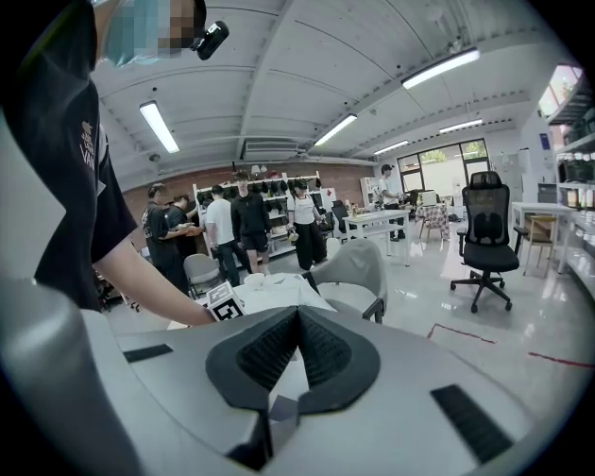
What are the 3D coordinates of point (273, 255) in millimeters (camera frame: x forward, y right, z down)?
(3365, -576, 420)

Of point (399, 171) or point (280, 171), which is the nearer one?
point (280, 171)

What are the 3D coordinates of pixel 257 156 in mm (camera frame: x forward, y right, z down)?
(3223, -1012, -2055)

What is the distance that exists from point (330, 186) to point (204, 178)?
3.730m

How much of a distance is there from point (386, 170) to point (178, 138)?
4.205 m

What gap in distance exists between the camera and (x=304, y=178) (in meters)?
3.543

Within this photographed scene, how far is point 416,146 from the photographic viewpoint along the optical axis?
11.842 ft

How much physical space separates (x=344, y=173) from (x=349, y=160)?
515 mm

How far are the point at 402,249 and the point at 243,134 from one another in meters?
3.765

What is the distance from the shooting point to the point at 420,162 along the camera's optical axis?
3.767 meters

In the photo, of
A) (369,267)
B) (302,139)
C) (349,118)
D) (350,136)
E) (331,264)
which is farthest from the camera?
(350,136)

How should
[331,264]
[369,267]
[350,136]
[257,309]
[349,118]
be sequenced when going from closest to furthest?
[257,309]
[369,267]
[331,264]
[349,118]
[350,136]

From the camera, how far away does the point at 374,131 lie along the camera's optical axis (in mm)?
3194

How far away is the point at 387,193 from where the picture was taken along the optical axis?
8.484ft

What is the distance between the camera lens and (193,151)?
8.285 ft

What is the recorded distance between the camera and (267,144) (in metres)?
2.893

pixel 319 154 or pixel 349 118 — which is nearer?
pixel 349 118

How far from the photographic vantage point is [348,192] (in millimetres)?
4897

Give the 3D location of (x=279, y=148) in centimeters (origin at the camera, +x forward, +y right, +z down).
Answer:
(308.5, -44.6, -215.2)

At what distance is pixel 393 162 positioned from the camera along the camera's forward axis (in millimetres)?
4502

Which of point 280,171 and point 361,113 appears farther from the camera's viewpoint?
point 280,171

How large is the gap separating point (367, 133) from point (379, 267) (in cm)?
443.0

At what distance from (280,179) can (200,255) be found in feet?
8.050
